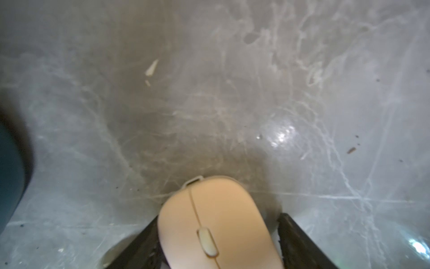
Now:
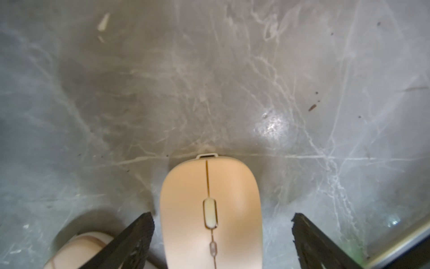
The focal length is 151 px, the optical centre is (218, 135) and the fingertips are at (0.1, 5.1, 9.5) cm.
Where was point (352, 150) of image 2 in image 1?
[390, 192]
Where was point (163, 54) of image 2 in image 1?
[206, 97]
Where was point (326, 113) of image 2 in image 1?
[365, 156]
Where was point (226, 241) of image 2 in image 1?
out of view
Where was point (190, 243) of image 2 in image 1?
out of view
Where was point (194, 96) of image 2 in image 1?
[232, 137]
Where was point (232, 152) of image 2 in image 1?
[265, 190]
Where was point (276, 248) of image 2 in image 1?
out of view
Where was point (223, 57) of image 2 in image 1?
[265, 101]
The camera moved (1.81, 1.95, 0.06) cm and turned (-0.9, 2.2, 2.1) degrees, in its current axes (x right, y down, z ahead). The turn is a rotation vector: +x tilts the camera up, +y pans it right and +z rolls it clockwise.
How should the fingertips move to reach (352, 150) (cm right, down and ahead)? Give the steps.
Match in image 1: (390, 192)
Lens distortion: small
With the camera's turn undone = (390, 192) rotated by (0.9, -2.2, -2.1) degrees = (378, 181)
Disparity in y = 181 - 150 = 31 px
Pixels from centre = 181 - 135 = 46 px
Depth = (focal length * move down - pixels from centre * move ahead) / disparity = (151 * 1.95 - 46 * 0.06) / 31 = (294.45 - 2.76) / 31 = 291.69 / 31 = 9.4 cm
Right of the camera = (x - centre x) * depth / focal length = (352 - 218) * 9.4 / 151 = 8.3 cm
Down from the camera = (y - centre y) * depth / focal length = (150 - 135) * 9.4 / 151 = 0.9 cm
Offset = (right, down, depth) - fingertips = (8.3, 0.9, 9.4) - (0.1, 5.1, 9.5) = (8.2, -4.2, -0.1) cm
If I closed now, would that point be between the fingertips? no
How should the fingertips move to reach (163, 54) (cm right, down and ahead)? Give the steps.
Match in image 1: (206, 97)
Lens distortion: small
With the camera's turn undone = (206, 97) rotated by (0.9, -2.2, -2.1) degrees = (199, 95)
Disparity in y = 95 - 54 = 41 px
Pixels from centre = 95 - 135 = -40 px
Depth = (focal length * move down - pixels from centre * move ahead) / disparity = (151 * 1.95 - (-40) * 0.06) / 41 = (294.45 - (-2.4)) / 41 = 296.85 / 41 = 7.2 cm
Right of the camera ~ -2.6 cm
Down from the camera ~ -3.6 cm
Offset = (right, down, depth) - fingertips = (-2.6, -3.6, 7.2) - (0.1, 5.1, 9.5) = (-2.7, -8.7, -2.3) cm
If I closed now, would that point be between the fingertips? no
